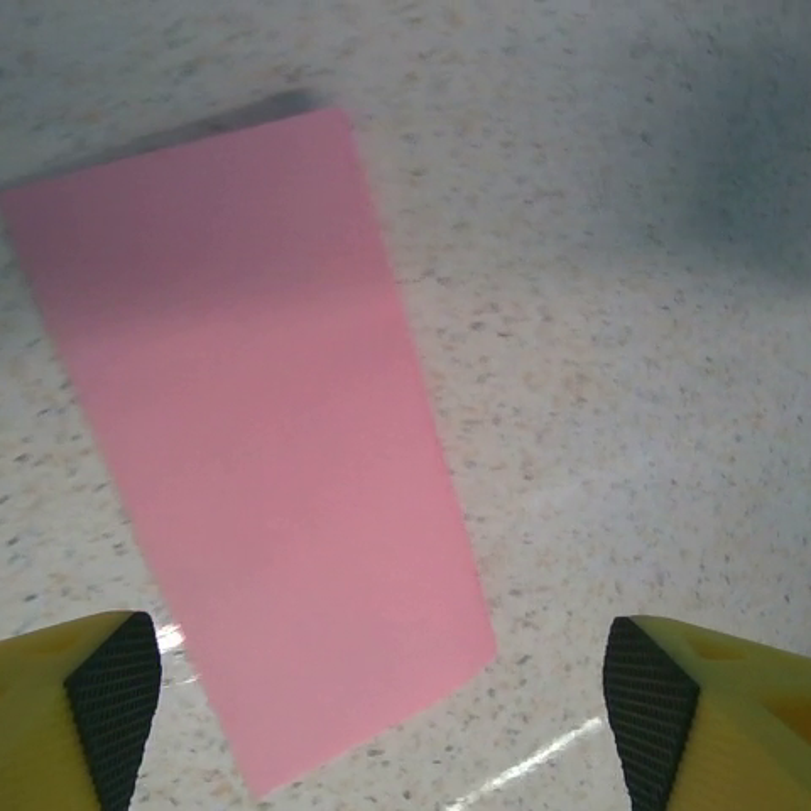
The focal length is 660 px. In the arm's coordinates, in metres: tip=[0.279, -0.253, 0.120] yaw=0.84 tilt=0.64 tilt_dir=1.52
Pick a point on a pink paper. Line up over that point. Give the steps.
Pink paper: pixel (215, 291)
Going straight down, the gripper lands at: (193, 495)
Error right in the image: about 0.007 m
Error up in the image: about 0.058 m
Image right, in the arm's axes = (cos(yaw), sin(yaw)) = (cos(0.84), sin(0.84)) = (0.667, 0.745)
Image up, in the arm's axes = (-sin(yaw), cos(yaw)) = (-0.745, 0.667)
Move = error right * image right + error up * image up = 0.007 * (0.667, 0.745) + 0.058 * (-0.745, 0.667) = (-0.039, 0.044) m
Goal = tip + move = (0.279, -0.253) + (-0.039, 0.044) = (0.240, -0.209) m
Length of the move = sqrt((-0.039)^2 + 0.044^2) = 0.059 m
Already lined up (within 0.02 m)? 0.059 >= 0.02, so no
